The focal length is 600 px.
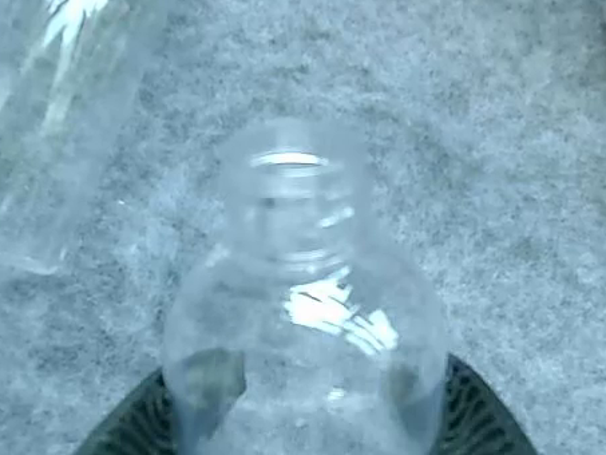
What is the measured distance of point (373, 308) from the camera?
0.459 feet

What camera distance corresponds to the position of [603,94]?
167 mm

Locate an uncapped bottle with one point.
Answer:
[294,323]

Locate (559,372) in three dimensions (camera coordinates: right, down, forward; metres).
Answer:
(0.067, 0.038, 0.152)

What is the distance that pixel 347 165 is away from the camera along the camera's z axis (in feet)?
0.52

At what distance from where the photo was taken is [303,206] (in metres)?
0.15

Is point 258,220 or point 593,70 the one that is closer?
point 258,220

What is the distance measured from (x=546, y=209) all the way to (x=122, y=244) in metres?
0.11

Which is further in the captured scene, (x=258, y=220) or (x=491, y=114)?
(x=491, y=114)

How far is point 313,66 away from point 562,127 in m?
0.07

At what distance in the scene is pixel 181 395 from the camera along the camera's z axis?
11.6 cm

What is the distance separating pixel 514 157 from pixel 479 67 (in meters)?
0.03

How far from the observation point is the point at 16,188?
161 mm

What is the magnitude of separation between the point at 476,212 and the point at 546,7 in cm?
6.4

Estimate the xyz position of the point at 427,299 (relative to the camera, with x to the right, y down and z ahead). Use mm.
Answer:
(32, 18, 152)

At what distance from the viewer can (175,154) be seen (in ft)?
0.54

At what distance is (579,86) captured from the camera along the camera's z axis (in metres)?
0.17
